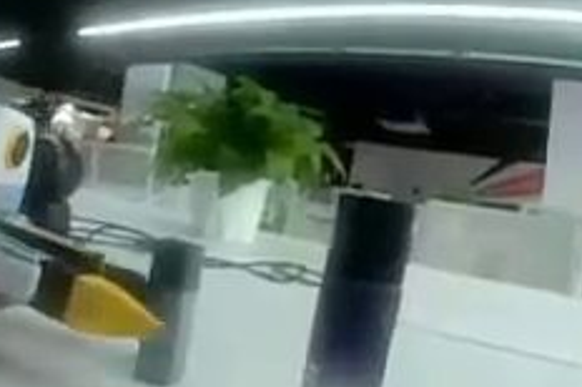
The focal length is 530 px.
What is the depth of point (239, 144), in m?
0.972
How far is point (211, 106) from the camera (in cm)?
98.2
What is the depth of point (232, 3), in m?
4.188
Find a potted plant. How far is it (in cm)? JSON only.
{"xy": [239, 139], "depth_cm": 97.1}
